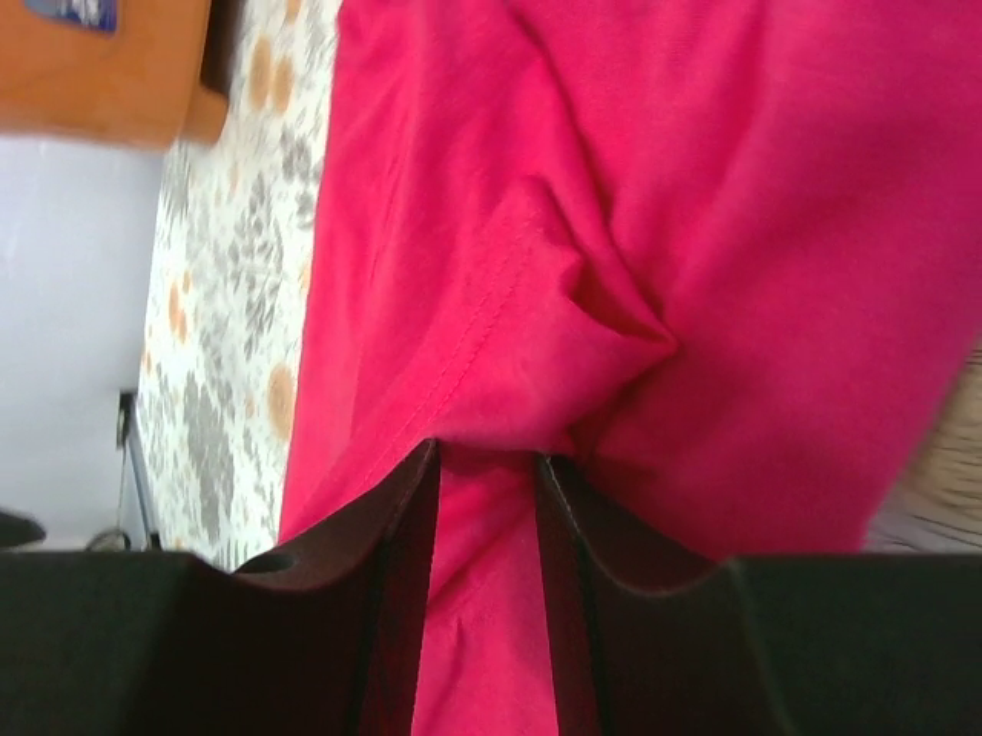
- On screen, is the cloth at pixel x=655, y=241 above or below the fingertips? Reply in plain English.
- The cloth at pixel x=655, y=241 appears above the fingertips in the shot.
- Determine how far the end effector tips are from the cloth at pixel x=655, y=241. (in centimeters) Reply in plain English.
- The cloth sits 6.4 cm from the gripper's fingertips.
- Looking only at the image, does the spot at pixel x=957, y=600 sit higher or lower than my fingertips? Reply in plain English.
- The spot at pixel x=957, y=600 is lower in the image.
